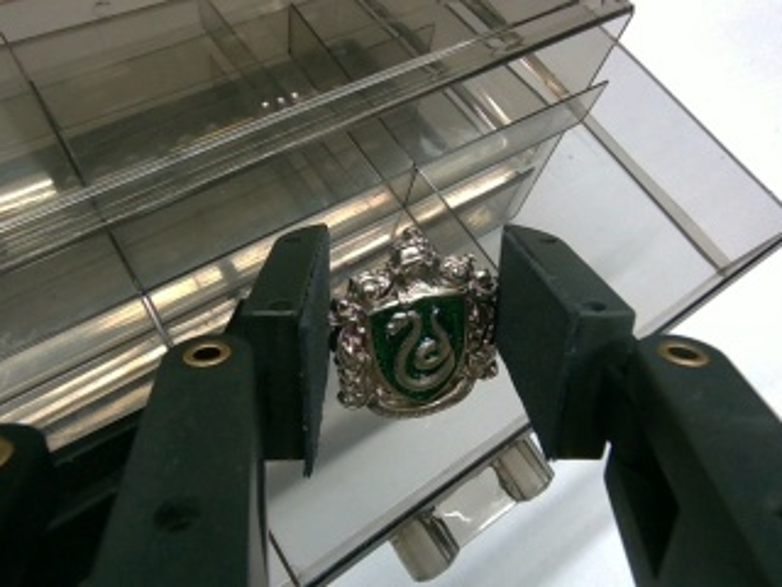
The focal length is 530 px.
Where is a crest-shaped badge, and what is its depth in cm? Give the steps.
Pixel: (411, 316)
Edges: (333, 322), (492, 322)
Size in the image = 492 - 333 = 159 px
Actual size ≈ 3.3 cm
Depth = focal length * actual size / size in the image = 530 * 3.3 / 159 = 11.0 cm
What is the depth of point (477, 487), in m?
0.10
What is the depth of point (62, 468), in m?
0.07
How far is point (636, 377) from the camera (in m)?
0.07
